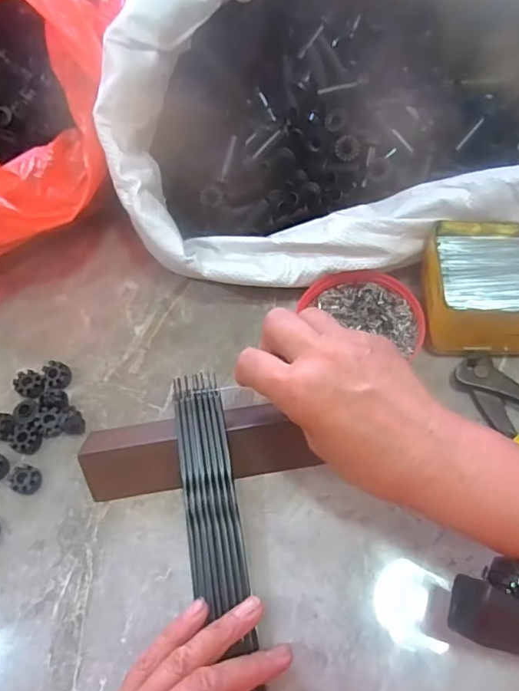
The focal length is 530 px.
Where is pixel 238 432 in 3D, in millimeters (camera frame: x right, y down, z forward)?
(-14, 57, 346)

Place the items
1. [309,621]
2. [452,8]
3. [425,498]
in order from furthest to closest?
[452,8], [309,621], [425,498]

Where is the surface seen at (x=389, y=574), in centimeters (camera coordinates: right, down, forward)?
(8.0, 14.2, 31.4)

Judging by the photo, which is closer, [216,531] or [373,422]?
[373,422]

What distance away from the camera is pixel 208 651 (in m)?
0.27

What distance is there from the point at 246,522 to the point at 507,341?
220 millimetres

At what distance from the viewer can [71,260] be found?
46.3cm

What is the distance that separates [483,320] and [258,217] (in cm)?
18.3

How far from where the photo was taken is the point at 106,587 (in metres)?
0.33

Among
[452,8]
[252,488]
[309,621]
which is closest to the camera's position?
[309,621]

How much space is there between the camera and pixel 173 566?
13.06 inches

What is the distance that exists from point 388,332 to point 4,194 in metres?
0.28

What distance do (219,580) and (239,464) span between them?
0.07 metres

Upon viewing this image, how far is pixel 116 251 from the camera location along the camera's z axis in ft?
1.51

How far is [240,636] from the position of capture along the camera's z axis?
282 millimetres

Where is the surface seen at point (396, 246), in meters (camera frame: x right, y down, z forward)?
(0.099, -0.071, 0.381)

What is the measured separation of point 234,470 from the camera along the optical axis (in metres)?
0.34

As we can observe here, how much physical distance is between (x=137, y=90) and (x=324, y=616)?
377mm

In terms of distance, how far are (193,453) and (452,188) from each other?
9.80 inches

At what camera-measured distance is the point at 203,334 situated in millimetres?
412

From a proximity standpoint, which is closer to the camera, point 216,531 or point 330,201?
point 216,531

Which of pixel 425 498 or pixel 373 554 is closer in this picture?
pixel 425 498

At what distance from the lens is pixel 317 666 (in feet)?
0.97
